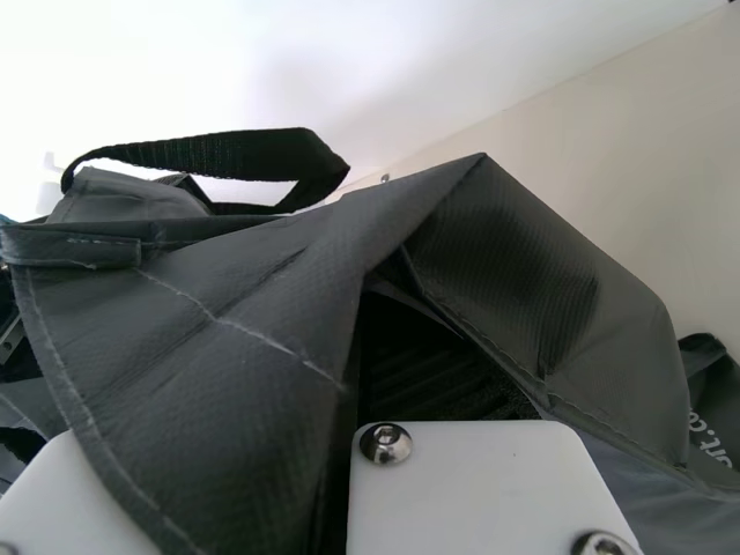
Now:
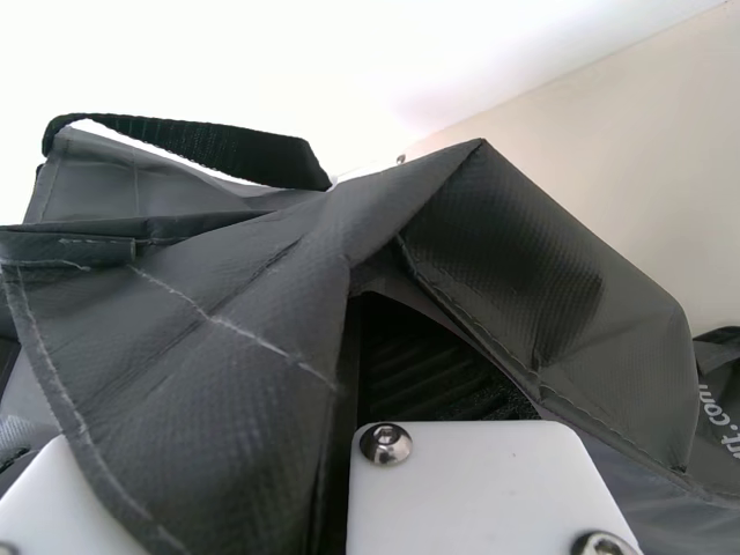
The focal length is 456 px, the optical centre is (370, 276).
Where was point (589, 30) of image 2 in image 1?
[557, 50]
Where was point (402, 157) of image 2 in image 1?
[386, 176]
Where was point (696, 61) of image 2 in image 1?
[659, 78]
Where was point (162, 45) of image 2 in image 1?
[143, 75]
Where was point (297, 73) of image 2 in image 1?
[278, 97]
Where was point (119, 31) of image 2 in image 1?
[100, 64]
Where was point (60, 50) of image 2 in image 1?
[43, 83]
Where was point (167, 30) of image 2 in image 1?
[147, 61]
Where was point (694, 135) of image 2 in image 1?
[661, 150]
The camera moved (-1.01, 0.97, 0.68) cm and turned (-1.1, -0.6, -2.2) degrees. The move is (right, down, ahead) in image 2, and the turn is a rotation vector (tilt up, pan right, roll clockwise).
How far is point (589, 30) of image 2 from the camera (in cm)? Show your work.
In image 1: (557, 50)
Lens distortion: small
Corrected for the turn = (557, 50) rotated by (1.1, 0.6, 2.2) degrees = (573, 46)
Parallax in x = 573 - 589 = -16 px
Pixels from centre = 573 - 370 = 203 px
Depth = (focal length × move right - pixels from centre × move ahead) / parallax = (456 × (-1.01) - 203 × 0.68) / (-16) = (-460.56 - 138.04) / (-16) = -598.6 / (-16) = 37.4 cm
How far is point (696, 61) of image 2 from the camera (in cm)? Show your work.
In image 1: (659, 78)
Lens distortion: small
Corrected for the turn = (659, 78) rotated by (1.1, 0.6, 2.2) degrees = (676, 78)
Parallax in x = 676 - 696 = -20 px
Pixels from centre = 676 - 370 = 306 px
Depth = (focal length × move right - pixels from centre × move ahead) / parallax = (456 × (-1.01) - 306 × 0.68) / (-20) = (-460.56 - 208.08) / (-20) = -668.64 / (-20) = 33.4 cm
